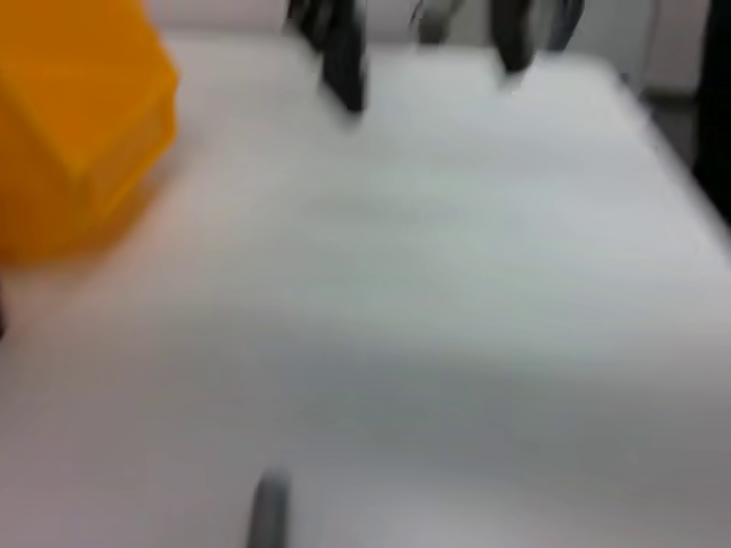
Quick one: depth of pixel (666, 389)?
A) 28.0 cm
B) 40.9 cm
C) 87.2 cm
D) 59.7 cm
A
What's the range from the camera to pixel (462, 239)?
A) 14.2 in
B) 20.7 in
A
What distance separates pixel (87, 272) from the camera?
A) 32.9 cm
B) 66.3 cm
A
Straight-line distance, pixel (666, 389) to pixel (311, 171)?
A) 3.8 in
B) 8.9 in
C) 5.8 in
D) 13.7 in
B
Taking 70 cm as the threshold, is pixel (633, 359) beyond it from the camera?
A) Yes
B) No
B
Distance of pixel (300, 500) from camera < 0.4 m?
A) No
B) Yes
B
